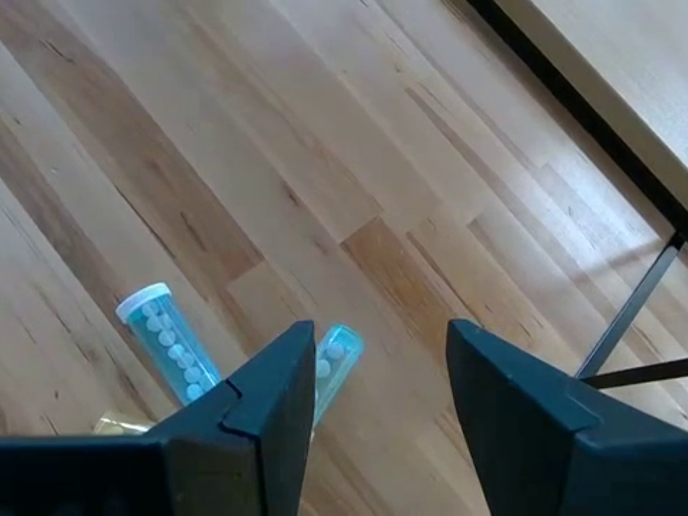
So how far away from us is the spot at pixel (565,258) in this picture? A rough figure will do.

14 inches

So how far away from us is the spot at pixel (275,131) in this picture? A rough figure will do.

12 inches

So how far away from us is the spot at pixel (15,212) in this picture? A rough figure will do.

9 inches

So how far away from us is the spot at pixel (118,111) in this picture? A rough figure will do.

11 inches

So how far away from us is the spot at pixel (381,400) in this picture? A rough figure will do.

11 inches

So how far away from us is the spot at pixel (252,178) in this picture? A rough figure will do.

12 inches

